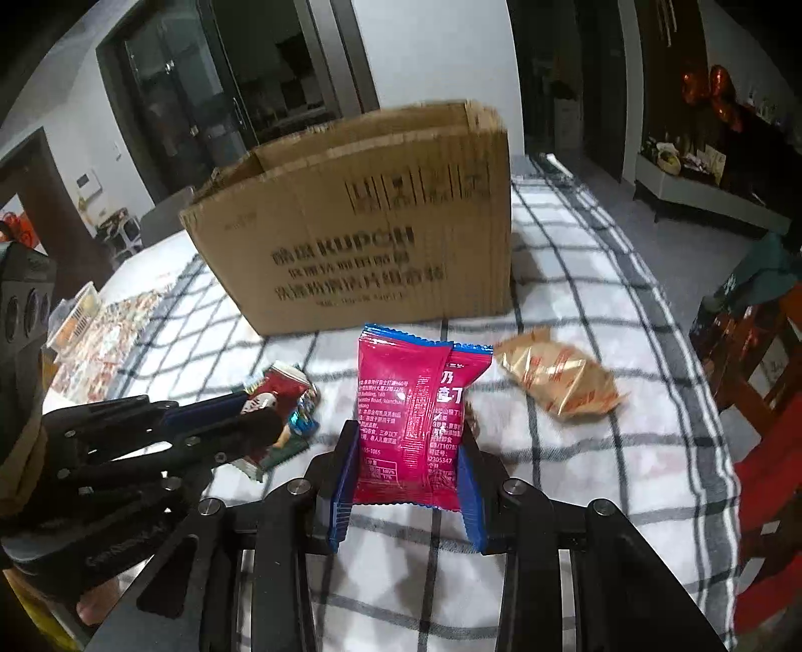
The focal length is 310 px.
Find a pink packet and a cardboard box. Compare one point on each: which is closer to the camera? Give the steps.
Pink packet: pixel (413, 381), depth ≈ 11.3 cm
Cardboard box: pixel (380, 216), depth ≈ 17.6 cm
Depths: 11.3 < 17.6
Answer: pink packet
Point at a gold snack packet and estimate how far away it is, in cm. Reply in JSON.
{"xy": [569, 383], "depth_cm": 15.4}
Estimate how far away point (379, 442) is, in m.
0.11
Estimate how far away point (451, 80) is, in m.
0.89
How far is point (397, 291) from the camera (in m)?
0.23
